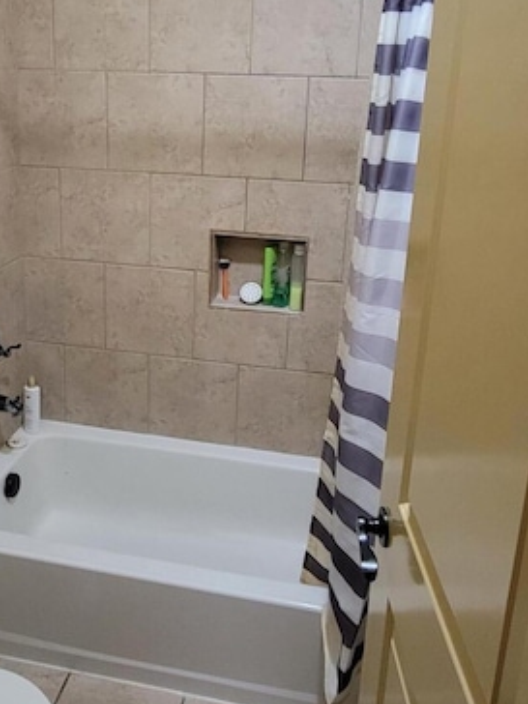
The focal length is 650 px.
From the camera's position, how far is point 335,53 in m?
1.89

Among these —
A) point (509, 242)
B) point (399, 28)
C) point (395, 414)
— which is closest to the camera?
point (509, 242)

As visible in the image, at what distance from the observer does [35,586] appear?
187 centimetres

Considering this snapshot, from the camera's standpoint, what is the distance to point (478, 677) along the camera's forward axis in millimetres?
795

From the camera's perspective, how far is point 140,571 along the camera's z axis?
1821 mm

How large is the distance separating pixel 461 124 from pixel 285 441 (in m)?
1.67

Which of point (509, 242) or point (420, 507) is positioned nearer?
point (509, 242)

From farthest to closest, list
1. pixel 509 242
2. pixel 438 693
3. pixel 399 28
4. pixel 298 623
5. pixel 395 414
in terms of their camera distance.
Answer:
pixel 298 623 → pixel 399 28 → pixel 395 414 → pixel 438 693 → pixel 509 242

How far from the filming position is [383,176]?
1.52 m

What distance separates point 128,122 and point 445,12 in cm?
135

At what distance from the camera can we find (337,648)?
69.5 inches

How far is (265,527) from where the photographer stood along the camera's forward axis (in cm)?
243

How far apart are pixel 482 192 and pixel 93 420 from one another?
77.3 inches

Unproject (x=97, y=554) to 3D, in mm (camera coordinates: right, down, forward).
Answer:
(-474, 533, 1885)

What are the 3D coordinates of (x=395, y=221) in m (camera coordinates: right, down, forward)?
(0.30, -0.32, 1.50)

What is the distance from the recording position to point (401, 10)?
4.74 feet

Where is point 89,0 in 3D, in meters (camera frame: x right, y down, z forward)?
(-0.57, -1.14, 1.87)

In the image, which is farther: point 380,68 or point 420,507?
point 380,68

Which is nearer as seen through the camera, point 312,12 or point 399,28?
point 399,28

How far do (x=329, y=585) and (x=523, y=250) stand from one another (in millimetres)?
1309

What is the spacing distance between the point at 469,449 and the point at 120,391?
176 centimetres

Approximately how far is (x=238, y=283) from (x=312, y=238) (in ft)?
1.03

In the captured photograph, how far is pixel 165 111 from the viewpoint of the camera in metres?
1.99
